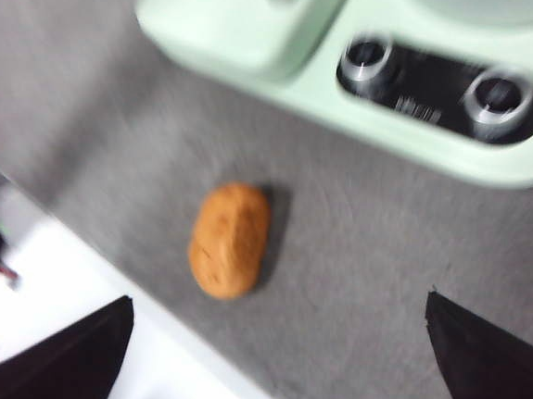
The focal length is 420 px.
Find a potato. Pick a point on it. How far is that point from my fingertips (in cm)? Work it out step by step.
Where the fingertips would meet: pixel (281, 308), depth ≈ 12.3 cm
Potato: pixel (226, 248), depth ≈ 31.0 cm
Ahead = object depth − fingertip depth = 31.0 − 12.3 = 18.7 cm
Right of the fingertips ≈ -3.9 cm
Down from the fingertips ≈ 0.1 cm
Total distance = √(ahead² + right² + down²) = √(18.7² + (-3.9)² + 0.1²) = 19.1 cm
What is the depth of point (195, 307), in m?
0.365
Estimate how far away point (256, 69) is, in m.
0.305
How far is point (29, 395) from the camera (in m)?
0.080
